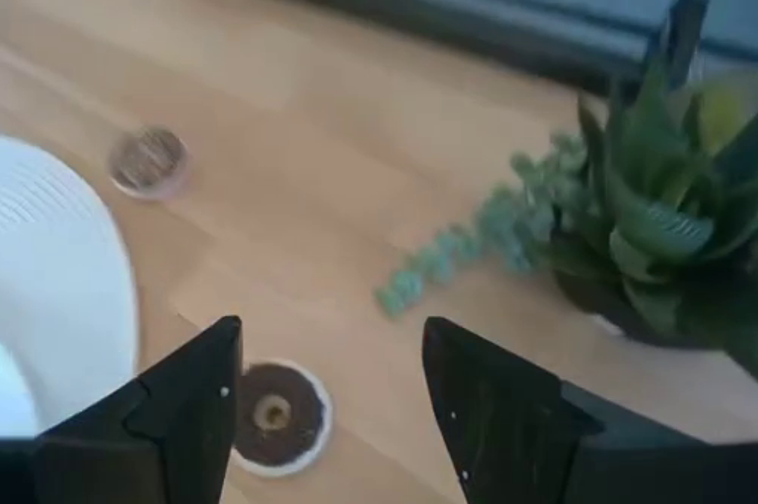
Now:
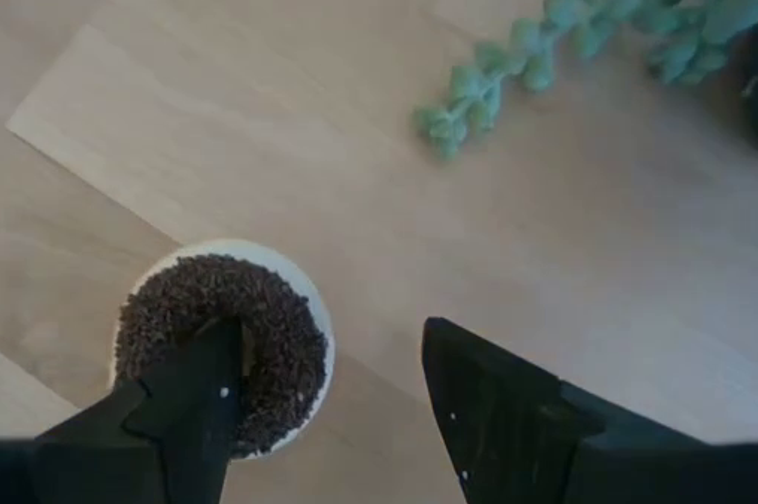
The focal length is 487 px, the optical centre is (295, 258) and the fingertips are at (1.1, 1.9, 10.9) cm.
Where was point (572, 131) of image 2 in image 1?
[463, 304]
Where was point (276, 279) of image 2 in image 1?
[297, 373]
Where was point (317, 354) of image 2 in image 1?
[318, 411]
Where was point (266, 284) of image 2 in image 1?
[291, 375]
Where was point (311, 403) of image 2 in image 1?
[317, 437]
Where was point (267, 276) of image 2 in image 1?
[292, 372]
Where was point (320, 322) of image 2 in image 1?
[321, 395]
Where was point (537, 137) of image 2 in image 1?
[443, 307]
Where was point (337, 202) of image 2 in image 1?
[332, 338]
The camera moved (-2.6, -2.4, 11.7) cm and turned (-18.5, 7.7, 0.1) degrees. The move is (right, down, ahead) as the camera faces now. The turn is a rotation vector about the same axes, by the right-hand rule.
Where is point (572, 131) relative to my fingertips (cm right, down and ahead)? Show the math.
In image 1: (463, 304)
Lens distortion: small
Corrected for the turn = (463, 304) rotated by (18.5, -7.7, -0.1) degrees = (395, 145)
Disparity in x = 395 - 572 = -177 px
Pixels from centre = 395 - 295 = 100 px
Depth = (focal length * move right - pixels from centre * move ahead) / disparity = (487 * (-2.6) - 100 * 11.7) / (-177) = (-1266.2 - 1170) / (-177) = -2436.2 / (-177) = 13.8 cm
Right of the camera = (x - centre x) * depth / focal length = (572 - 295) * 13.8 / 487 = 7.8 cm
Down from the camera = (y - centre y) * depth / focal length = (131 - 258) * 13.8 / 487 = -3.6 cm
Offset = (right, down, depth) - fingertips = (7.8, -3.6, 13.8) - (1.1, 1.9, 10.9) = (6.7, -5.5, 2.9) cm
Would the fingertips close on that exact spot? no
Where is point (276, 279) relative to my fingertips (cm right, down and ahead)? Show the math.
In image 1: (297, 373)
Lens distortion: small
Corrected for the turn = (297, 373) rotated by (18.5, -7.7, -0.1) degrees = (231, 214)
Disparity in y = 214 - 279 = -65 px
Pixels from centre = 214 - 258 = -44 px
Depth = (focal length * move down - pixels from centre * move ahead) / disparity = (487 * (-2.4) - (-44) * 11.7) / (-65) = (-1168.8 - (-514.8)) / (-65) = -654 / (-65) = 10.1 cm
Right of the camera = (x - centre x) * depth / focal length = (276 - 295) * 10.1 / 487 = -0.4 cm
Down from the camera = (y - centre y) * depth / focal length = (279 - 258) * 10.1 / 487 = 0.4 cm
Offset = (right, down, depth) - fingertips = (-0.4, 0.4, 10.1) - (1.1, 1.9, 10.9) = (-1.5, -1.5, -0.8) cm
Would the fingertips close on that exact spot? maybe
